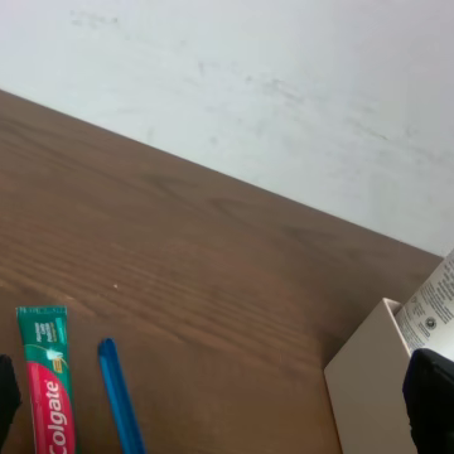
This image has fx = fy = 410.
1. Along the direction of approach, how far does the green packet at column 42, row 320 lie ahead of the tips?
6.1 in
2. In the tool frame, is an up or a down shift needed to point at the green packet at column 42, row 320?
Down
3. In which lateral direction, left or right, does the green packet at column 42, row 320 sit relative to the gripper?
Left
